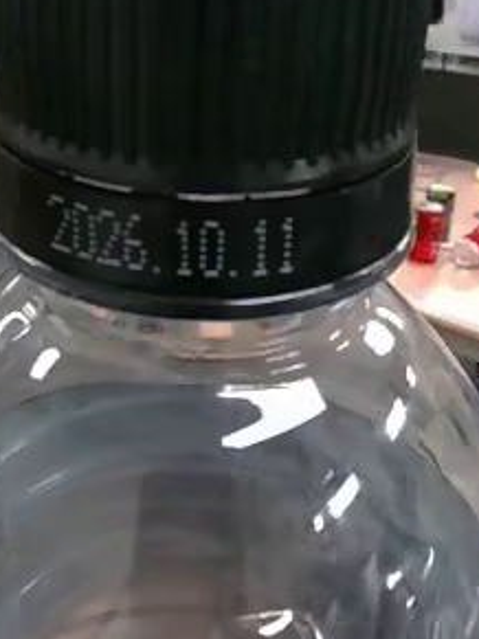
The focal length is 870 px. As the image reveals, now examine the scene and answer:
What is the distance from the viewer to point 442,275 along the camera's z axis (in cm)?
147.8

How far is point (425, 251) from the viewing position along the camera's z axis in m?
1.51

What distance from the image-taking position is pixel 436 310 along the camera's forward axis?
1354mm

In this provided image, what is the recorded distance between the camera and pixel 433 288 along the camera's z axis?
4.689 ft
